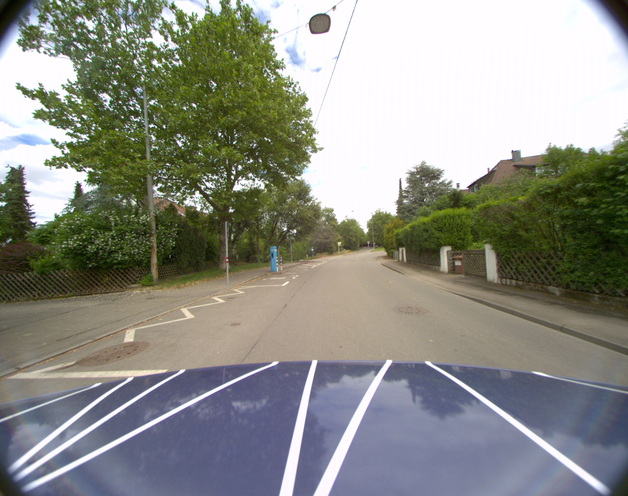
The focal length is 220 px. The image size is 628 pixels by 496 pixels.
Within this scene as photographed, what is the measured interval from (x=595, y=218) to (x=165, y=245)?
14.1m

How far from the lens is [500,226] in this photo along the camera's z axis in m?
7.50

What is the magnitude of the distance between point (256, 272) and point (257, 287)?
18.2 ft

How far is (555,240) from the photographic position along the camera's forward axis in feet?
20.5

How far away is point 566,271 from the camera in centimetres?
553

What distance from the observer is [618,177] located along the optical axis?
418 centimetres

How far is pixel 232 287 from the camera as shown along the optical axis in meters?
10.3

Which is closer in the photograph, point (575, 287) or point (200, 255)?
point (575, 287)

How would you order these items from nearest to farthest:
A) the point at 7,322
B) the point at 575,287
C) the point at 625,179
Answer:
the point at 625,179 → the point at 575,287 → the point at 7,322

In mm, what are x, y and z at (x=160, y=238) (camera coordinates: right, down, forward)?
(-7015, -551, 9994)

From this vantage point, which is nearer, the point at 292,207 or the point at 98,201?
the point at 98,201

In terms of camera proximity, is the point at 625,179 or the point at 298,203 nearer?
the point at 625,179

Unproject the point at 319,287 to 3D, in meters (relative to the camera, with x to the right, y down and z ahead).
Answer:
(0.18, 1.52, 9.19)

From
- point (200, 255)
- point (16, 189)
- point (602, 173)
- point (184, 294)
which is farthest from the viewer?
point (16, 189)

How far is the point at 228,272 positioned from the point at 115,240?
6.14 meters

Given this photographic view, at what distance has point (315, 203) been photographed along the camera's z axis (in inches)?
1104

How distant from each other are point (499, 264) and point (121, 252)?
14.2 metres

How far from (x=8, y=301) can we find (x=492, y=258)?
18.8 metres

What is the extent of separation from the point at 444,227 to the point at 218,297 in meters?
11.4

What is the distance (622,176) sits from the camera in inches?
159

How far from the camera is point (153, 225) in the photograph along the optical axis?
9.68 metres

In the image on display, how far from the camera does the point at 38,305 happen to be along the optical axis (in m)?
8.44

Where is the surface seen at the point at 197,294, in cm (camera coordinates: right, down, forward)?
(-472, 178, 884)
